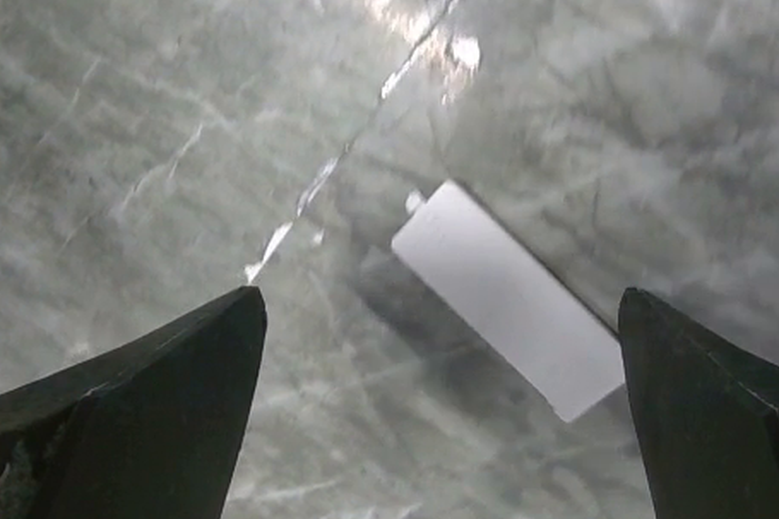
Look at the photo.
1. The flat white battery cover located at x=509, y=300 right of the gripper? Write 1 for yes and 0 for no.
1
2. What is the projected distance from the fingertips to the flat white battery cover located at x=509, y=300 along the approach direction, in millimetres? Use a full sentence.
For the fingertips to be even with the flat white battery cover located at x=509, y=300, the arm must advance 8 mm.
